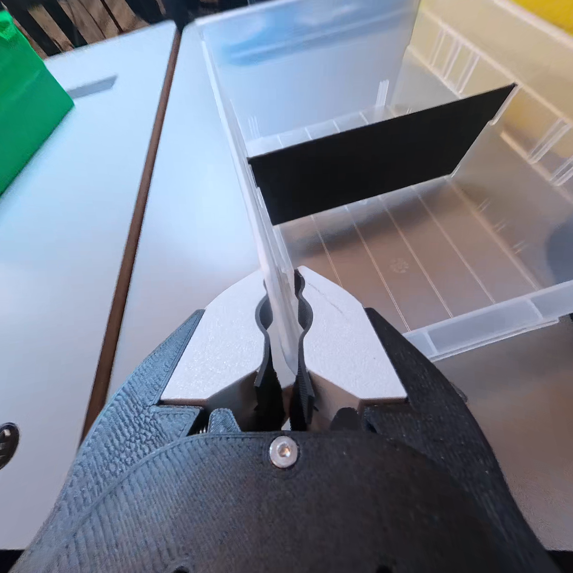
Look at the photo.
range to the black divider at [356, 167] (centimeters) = 18.5
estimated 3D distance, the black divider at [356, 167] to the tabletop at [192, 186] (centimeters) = 20.4
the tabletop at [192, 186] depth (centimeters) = 29.4
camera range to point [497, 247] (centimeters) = 20.3
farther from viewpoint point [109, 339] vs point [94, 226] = point [94, 226]
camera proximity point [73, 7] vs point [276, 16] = point [276, 16]
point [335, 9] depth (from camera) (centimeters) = 20.3
